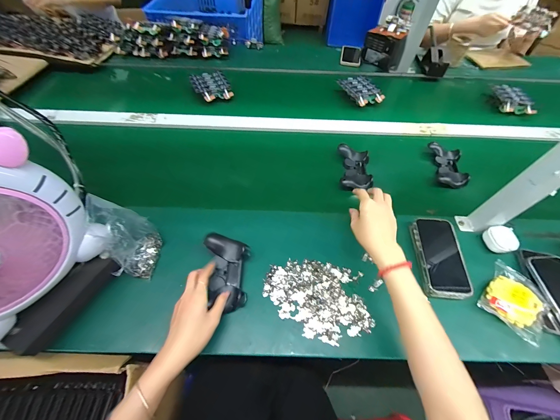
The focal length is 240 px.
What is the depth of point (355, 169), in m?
0.635
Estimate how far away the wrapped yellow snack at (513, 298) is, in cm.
44.5
